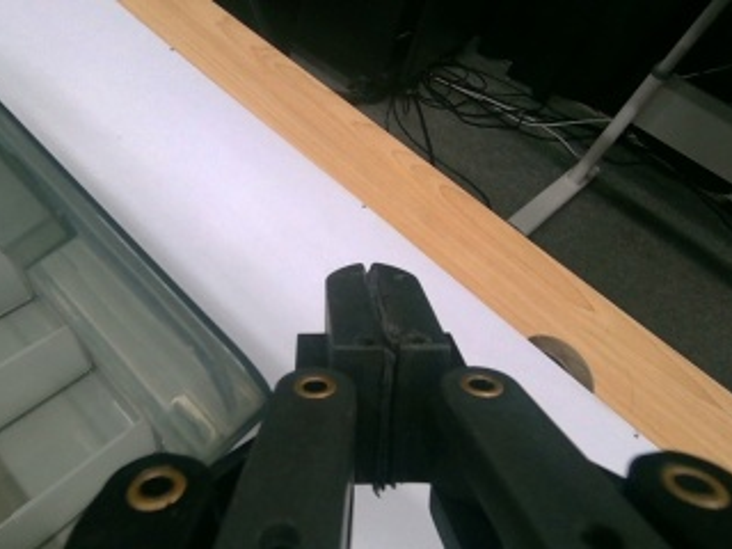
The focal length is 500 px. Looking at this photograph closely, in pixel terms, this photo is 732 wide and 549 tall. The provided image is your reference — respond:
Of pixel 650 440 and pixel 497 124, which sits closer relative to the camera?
pixel 650 440

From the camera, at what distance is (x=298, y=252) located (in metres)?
0.28

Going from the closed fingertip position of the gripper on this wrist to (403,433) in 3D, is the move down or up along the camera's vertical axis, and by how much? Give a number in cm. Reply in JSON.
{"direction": "down", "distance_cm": 1.9}

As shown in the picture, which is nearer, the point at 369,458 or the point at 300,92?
the point at 369,458

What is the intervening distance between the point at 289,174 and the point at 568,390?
20.8 centimetres

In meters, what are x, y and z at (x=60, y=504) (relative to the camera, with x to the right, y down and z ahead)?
(-0.098, 0.074, 0.151)

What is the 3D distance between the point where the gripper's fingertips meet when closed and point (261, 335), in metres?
0.15

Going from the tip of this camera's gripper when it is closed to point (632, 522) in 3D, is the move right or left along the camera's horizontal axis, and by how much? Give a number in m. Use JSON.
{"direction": "right", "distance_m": 0.026}

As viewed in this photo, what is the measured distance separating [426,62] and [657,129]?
0.67 m

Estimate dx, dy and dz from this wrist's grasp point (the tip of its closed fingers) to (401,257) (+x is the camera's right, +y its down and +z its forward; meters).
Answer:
(0.022, -0.017, 0.191)

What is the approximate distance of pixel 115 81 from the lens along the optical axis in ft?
1.08

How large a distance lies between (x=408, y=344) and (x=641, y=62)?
1.96 m

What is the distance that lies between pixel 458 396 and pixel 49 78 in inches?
14.32

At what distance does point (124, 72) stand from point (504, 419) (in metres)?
0.37

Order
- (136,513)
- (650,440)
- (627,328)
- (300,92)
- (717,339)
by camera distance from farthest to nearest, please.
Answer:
(717,339) > (300,92) > (627,328) > (650,440) > (136,513)

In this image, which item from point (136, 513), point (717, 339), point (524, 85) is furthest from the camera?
point (524, 85)

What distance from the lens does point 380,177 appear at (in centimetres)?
37.4

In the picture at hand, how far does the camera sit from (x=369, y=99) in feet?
5.14

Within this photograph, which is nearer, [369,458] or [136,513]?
[136,513]

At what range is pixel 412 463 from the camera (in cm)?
8.1

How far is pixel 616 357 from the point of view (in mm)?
331

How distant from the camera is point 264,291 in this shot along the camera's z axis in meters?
0.26

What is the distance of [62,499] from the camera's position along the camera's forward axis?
15.1 centimetres

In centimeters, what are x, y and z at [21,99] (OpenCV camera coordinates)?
(-21.9, -11.1, 29.7)

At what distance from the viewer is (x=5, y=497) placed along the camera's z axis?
0.17 m

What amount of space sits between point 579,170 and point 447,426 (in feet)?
5.38

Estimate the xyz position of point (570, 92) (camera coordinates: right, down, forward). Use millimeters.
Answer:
(734, -657, 1856)
